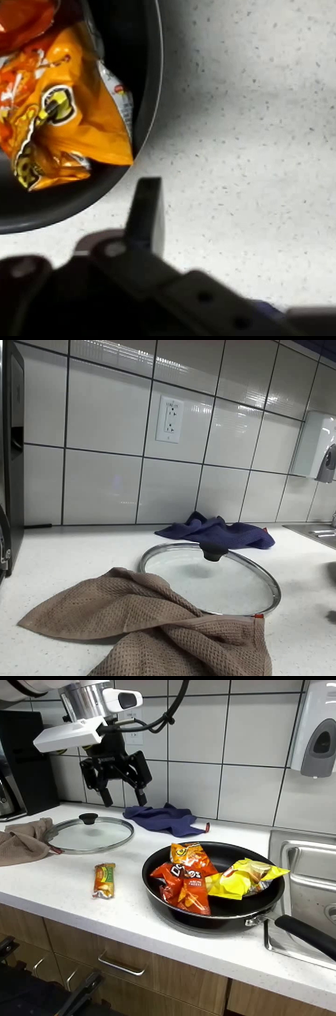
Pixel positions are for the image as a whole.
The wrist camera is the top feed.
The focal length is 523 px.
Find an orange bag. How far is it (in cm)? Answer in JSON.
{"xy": [80, 107], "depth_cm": 26.8}
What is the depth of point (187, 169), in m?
0.363
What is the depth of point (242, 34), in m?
0.307
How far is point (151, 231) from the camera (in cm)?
12.8
